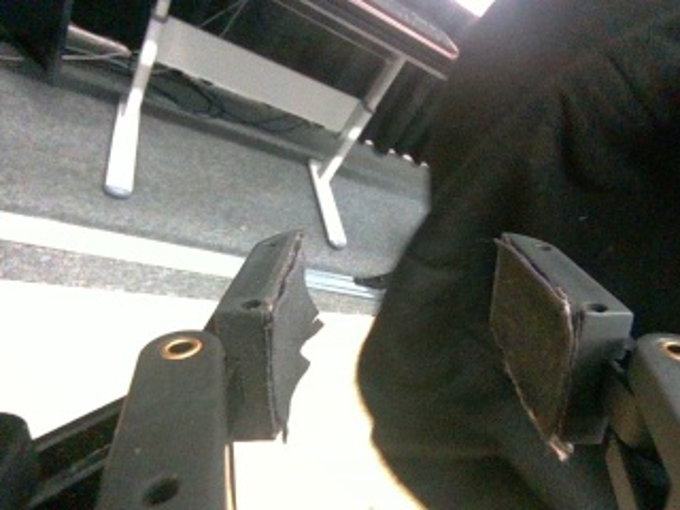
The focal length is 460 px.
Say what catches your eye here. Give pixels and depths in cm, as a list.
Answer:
- white desk leg (126, 128): 147.0 cm

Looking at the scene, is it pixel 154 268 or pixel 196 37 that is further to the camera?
pixel 196 37

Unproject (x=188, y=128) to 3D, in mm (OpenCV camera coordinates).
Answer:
(-551, -460, 1699)

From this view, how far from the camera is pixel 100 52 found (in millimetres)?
1692

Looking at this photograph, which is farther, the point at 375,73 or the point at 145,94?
the point at 375,73

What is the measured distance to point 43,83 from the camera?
1.467m

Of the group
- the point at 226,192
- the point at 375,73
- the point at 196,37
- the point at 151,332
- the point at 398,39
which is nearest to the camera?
the point at 151,332

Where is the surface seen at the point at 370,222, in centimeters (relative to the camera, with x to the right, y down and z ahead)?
(12.8, -13.6, 190.2)

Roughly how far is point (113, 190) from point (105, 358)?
104.0 centimetres

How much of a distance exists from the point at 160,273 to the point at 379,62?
125.2cm

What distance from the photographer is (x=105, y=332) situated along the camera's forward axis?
395 millimetres

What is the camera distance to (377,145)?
7.646 feet

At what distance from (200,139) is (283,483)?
1.514m

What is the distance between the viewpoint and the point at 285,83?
1.567 metres

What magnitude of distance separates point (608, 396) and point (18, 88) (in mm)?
1741

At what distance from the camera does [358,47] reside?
72.72 inches

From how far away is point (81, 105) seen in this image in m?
1.493

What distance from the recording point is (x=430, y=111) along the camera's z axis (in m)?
2.217
